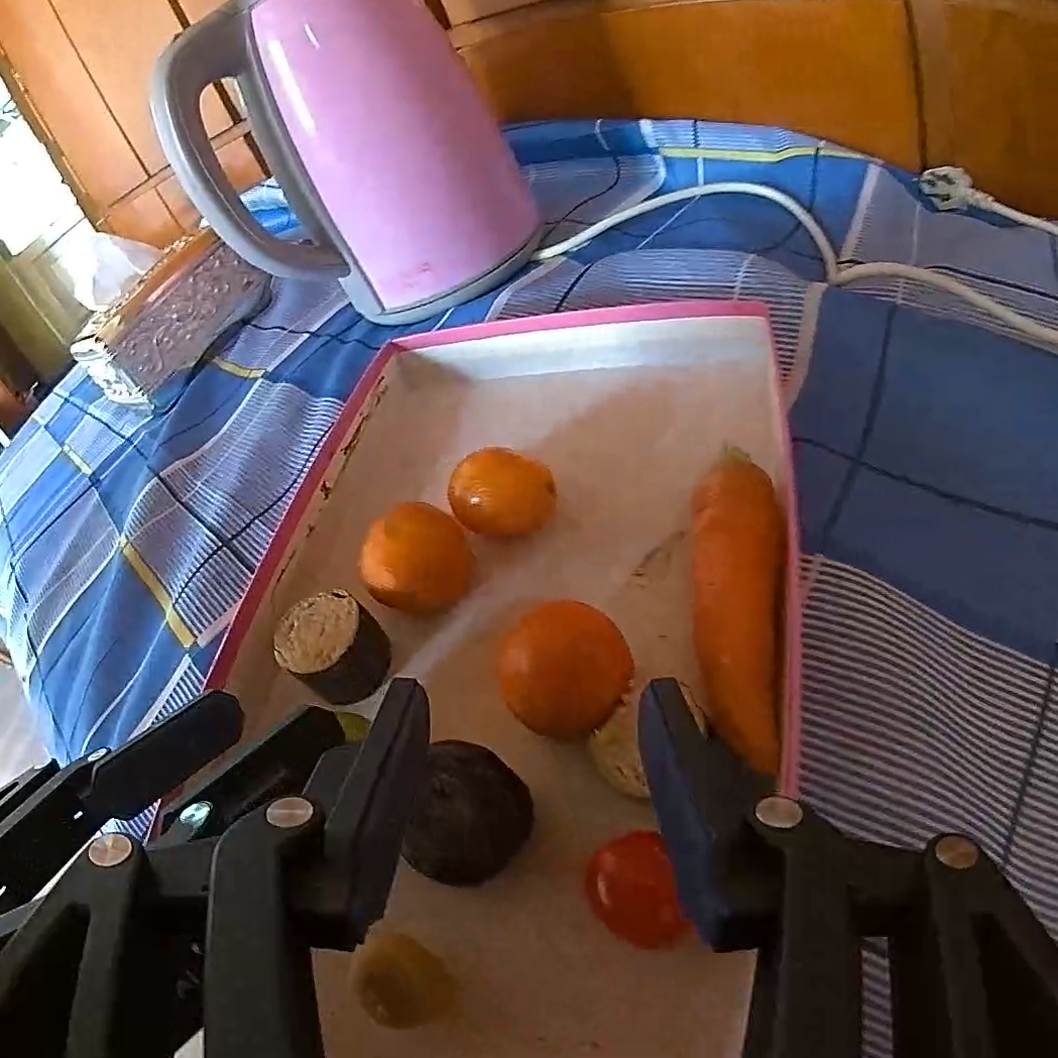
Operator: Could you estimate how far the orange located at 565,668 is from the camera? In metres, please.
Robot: Close to 0.161 metres.
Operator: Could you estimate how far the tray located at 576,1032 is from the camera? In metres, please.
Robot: Close to 0.123 metres.
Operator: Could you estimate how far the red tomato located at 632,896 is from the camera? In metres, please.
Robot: Close to 0.128 metres.
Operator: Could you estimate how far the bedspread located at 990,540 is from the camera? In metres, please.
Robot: Close to 0.176 metres.
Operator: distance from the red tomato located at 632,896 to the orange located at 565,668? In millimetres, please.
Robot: It's about 62 millimetres.
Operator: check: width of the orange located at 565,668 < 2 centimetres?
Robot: no
